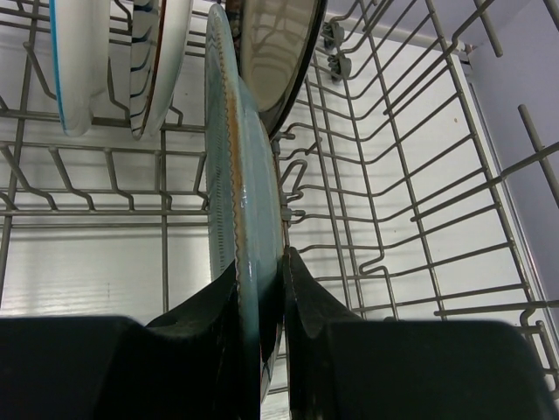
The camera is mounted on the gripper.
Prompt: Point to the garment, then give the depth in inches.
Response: Garment not found.

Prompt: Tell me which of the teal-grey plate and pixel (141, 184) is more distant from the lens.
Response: pixel (141, 184)

